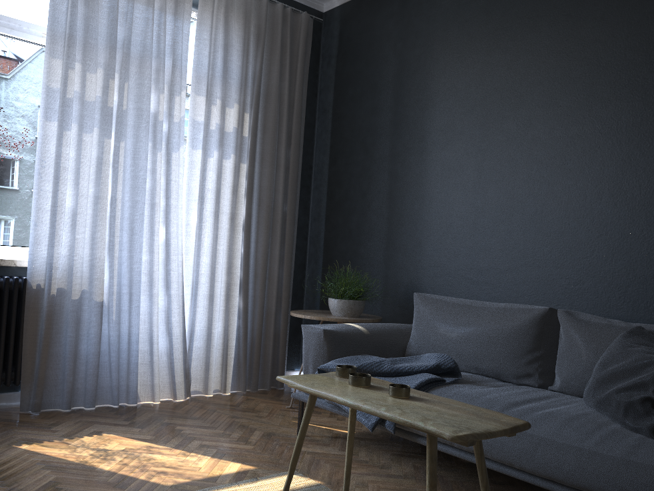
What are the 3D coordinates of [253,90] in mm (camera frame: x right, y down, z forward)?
(-516, -1088, 4149)

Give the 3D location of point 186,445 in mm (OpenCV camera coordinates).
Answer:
(-683, 974, 2867)

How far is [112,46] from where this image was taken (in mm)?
3470

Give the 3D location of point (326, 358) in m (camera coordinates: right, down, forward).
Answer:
(0.00, 0.59, 3.09)

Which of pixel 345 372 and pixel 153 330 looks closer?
pixel 345 372

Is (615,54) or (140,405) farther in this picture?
(140,405)

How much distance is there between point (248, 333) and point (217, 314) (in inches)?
12.6

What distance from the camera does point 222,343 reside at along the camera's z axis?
4023mm

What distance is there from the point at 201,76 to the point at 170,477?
99.8 inches

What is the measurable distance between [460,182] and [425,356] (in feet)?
3.95

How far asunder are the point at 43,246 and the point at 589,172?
9.63 ft

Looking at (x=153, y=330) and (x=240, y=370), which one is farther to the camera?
(x=240, y=370)

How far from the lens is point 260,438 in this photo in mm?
3065

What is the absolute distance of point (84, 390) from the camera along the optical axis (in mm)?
3420

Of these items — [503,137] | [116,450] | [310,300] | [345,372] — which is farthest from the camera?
[310,300]

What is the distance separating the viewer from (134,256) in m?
3.56

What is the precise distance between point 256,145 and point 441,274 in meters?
1.56

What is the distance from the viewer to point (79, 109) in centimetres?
340

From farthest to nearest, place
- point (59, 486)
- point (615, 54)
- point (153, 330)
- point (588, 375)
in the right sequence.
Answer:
point (153, 330)
point (615, 54)
point (588, 375)
point (59, 486)

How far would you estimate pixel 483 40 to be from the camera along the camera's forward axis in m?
3.54

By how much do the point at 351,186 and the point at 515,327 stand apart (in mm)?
1881

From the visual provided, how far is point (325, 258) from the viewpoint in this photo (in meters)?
4.53

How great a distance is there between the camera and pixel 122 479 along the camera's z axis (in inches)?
93.7
